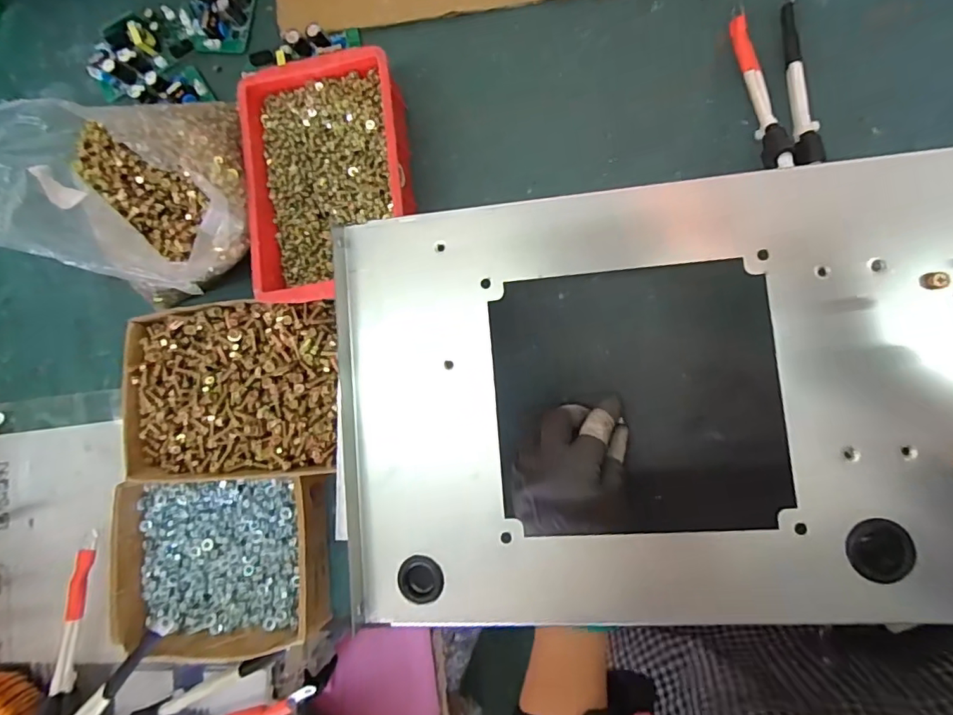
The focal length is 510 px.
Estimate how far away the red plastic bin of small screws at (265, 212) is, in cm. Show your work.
Edge pixels: (330, 53), (329, 300)
Physical span: about 21.4 cm
Span in pixels = sqrt((330 - 329)^2 + (300 - 53)^2) = 247 px
Depth = focal length * physical span / span in pixels = 510 * 21.4 / 247 = 44.2 cm
